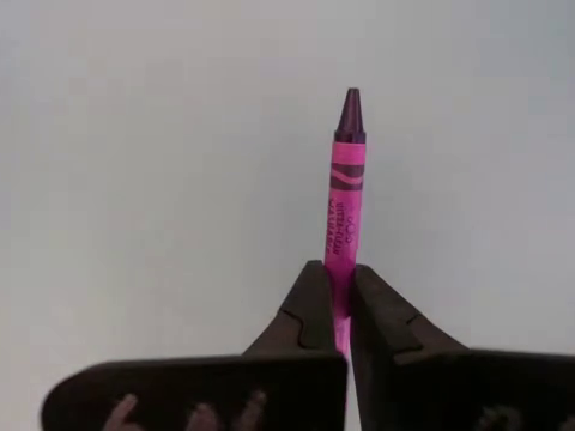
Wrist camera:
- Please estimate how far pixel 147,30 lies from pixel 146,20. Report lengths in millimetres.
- 3 mm
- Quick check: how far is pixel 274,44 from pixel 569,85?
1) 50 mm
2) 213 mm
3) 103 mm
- 3
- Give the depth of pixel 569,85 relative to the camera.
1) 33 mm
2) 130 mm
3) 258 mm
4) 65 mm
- 2
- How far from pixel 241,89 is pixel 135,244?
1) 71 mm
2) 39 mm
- 1
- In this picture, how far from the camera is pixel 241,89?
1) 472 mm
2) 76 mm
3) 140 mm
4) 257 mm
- 3
